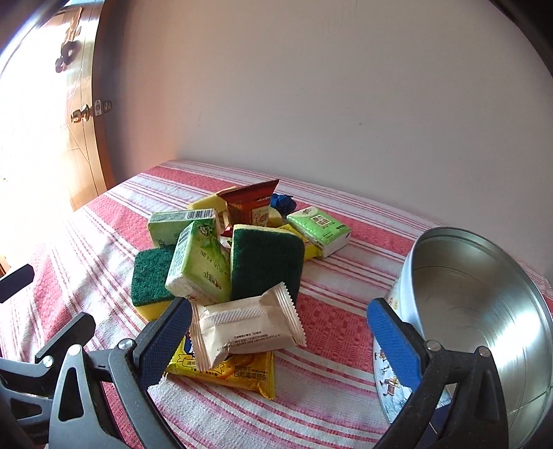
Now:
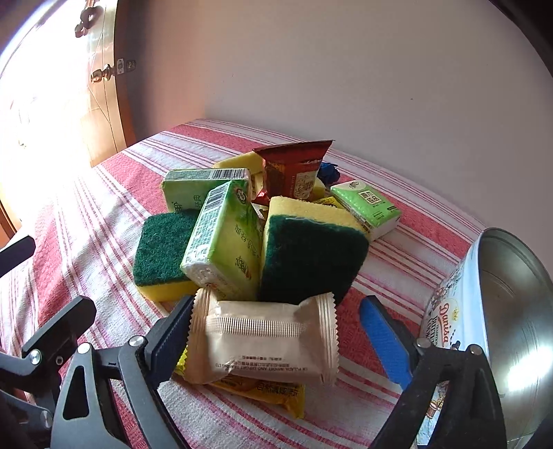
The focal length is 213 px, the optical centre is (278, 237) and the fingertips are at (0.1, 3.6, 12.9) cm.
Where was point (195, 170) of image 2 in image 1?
[173, 212]
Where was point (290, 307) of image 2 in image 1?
[255, 298]
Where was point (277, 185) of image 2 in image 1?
[238, 220]
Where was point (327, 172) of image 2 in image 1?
[284, 203]
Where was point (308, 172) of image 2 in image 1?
[261, 207]
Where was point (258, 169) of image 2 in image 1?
[223, 208]
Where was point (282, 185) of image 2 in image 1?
[242, 219]
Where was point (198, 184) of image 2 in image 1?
[176, 224]
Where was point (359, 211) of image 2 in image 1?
[311, 233]
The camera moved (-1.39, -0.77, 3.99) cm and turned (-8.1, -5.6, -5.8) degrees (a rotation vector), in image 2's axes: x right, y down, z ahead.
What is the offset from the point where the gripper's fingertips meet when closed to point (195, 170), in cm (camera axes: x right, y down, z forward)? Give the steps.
Same point in image 1: (173, 212)
Lens distortion: small
With the camera's turn undone = (173, 212) rotated by (8.1, 5.6, 5.8) degrees = (200, 173)
Disparity in x = 200 - 195 = 5 px, too small to triangulate
Depth by eye ≈ 14.9 cm
Right of the camera ≈ -6.3 cm
Down from the camera ≈ -5.2 cm
Offset = (right, down, depth) - fingertips = (-6.3, -5.2, 14.9) - (0.1, 3.6, 12.9) = (-6.4, -8.8, 2.0) cm
Would the fingertips close on that exact spot? no
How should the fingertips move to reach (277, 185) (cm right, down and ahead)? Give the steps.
Same point in image 1: (238, 220)
Lens distortion: small
With the camera's turn undone = (238, 220) rotated by (8.1, 5.6, 5.8) degrees = (262, 187)
Disparity in x = 262 - 277 = -15 px
Pixels from centre = 262 - 278 = -16 px
Depth = (focal length * move right - pixels from centre * move ahead) / disparity = (213 * (-1.39) - (-16) * 3.99) / (-15) = (-296.07 - (-63.84)) / (-15) = -232.23 / (-15) = 15.5 cm
Right of the camera = (x - centre x) * depth / focal length = (277 - 278) * 15.5 / 213 = -0.1 cm
Down from the camera = (y - centre y) * depth / focal length = (185 - 237) * 15.5 / 213 = -3.8 cm
Offset = (right, down, depth) - fingertips = (-0.1, -3.8, 15.5) - (0.1, 3.6, 12.9) = (-0.2, -7.4, 2.6) cm
Would the fingertips close on that exact spot? no
